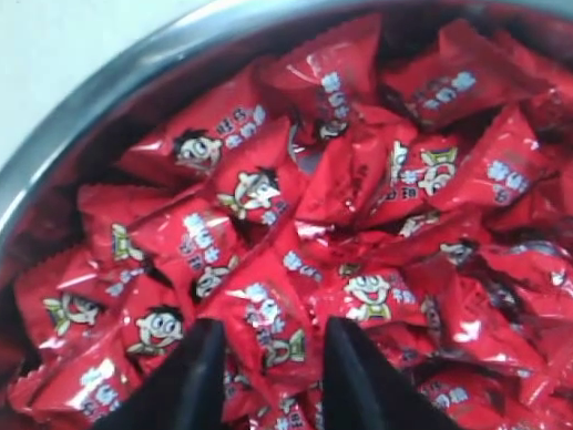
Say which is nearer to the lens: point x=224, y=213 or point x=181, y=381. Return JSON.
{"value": "point x=181, y=381"}
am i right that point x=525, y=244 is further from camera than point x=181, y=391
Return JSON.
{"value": true}
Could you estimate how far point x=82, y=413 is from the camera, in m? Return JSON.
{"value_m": 0.133}
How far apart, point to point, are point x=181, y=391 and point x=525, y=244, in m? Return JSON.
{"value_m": 0.103}
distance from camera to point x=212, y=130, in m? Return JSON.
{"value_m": 0.132}
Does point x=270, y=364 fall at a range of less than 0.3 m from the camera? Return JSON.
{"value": true}
